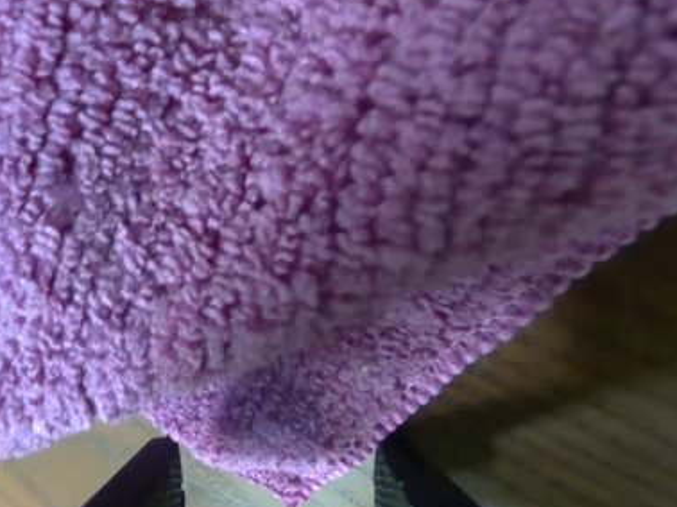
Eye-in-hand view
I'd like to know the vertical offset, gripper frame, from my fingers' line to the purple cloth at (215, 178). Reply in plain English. The purple cloth at (215, 178) is 2.1 inches up.
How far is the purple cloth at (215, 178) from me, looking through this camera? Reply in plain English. Roughly 2.4 inches from the viewpoint.
